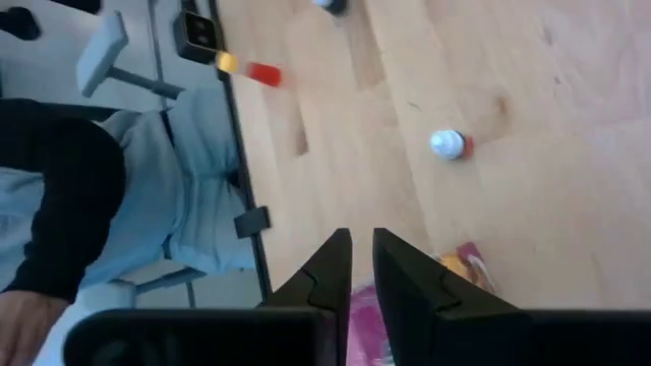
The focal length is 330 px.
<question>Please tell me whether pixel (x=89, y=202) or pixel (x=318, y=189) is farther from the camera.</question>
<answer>pixel (x=89, y=202)</answer>
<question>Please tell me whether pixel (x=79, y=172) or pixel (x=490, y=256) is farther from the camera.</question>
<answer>pixel (x=79, y=172)</answer>
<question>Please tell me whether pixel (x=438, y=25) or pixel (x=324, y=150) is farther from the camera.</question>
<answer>pixel (x=324, y=150)</answer>
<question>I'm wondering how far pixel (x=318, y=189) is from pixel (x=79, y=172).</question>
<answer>about 47.2 centimetres</answer>
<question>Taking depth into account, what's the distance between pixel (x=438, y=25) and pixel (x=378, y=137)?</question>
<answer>about 9.2 centimetres</answer>
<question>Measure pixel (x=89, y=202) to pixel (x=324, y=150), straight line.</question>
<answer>about 46.1 centimetres</answer>
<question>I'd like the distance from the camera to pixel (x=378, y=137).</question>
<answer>about 26.9 centimetres</answer>
